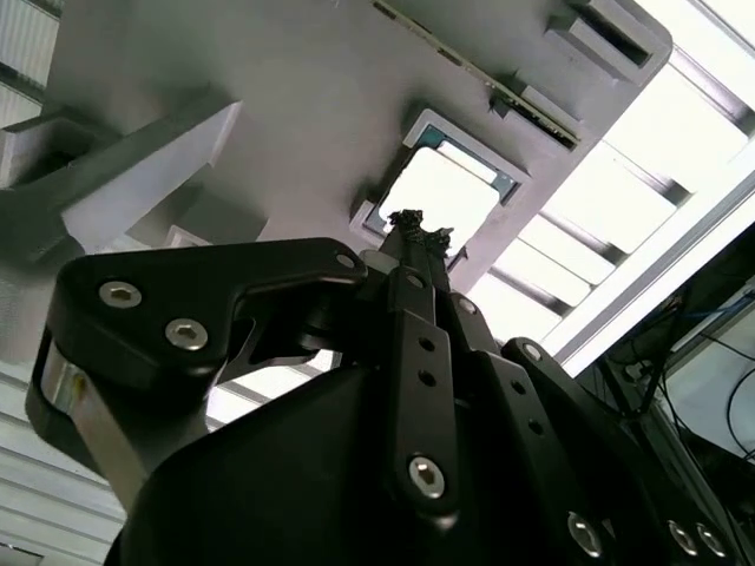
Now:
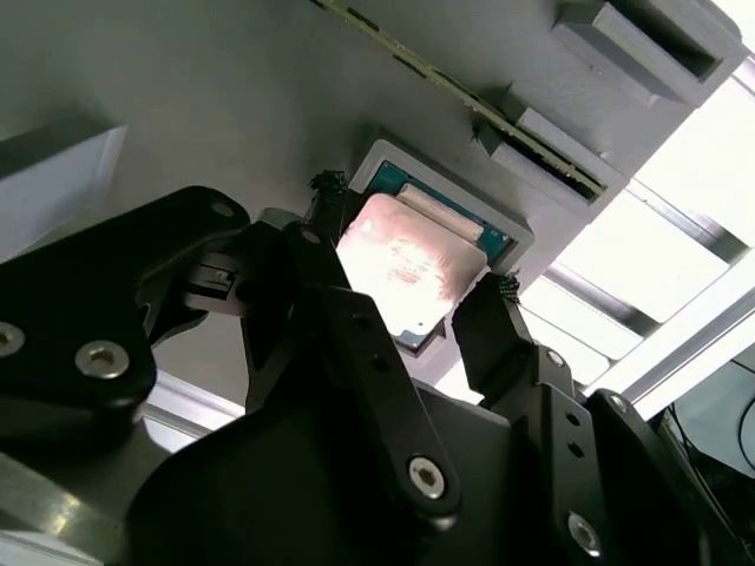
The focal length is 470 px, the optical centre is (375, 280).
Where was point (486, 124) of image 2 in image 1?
[499, 99]
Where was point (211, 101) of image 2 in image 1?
[307, 83]
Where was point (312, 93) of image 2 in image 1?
[378, 77]
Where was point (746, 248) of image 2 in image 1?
[688, 194]
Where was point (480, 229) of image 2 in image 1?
[494, 174]
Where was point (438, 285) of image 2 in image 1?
[464, 216]
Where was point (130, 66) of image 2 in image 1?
[252, 58]
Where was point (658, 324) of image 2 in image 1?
[627, 255]
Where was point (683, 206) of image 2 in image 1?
[641, 161]
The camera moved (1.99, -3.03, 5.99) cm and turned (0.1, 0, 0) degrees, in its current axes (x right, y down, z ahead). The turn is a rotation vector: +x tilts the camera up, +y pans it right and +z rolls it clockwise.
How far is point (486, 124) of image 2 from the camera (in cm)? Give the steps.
Same point in image 1: (499, 99)
Lens distortion: small
Corrected for the turn = (499, 99) rotated by (-0.1, 0, 0) degrees = (499, 100)
Shift in y = 100 − 124 = -24 px
Pixels from centre = 100 − 280 = -180 px
Depth = (focal length × move down − pixels from centre × move ahead) / shift = (470 × (-3.03) − (-180) × 5.99) / (-24) = (-1424.1 − (-1078.2)) / (-24) = -345.9 / (-24) = 14.4 cm
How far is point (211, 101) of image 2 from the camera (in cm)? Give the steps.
Same point in image 1: (307, 83)
Lens distortion: small
Corrected for the turn = (307, 83) rotated by (-0.1, 0, 0) degrees = (307, 84)
Shift in x = 307 − 211 = 96 px
Pixels from centre = 307 − 375 = -68 px
Depth = (focal length × move right − pixels from centre × move ahead) / shift = (470 × 1.99 − (-68) × 5.99) / 96 = (935.3 − (-407.32)) / 96 = 1342.62 / 96 = 14.0 cm
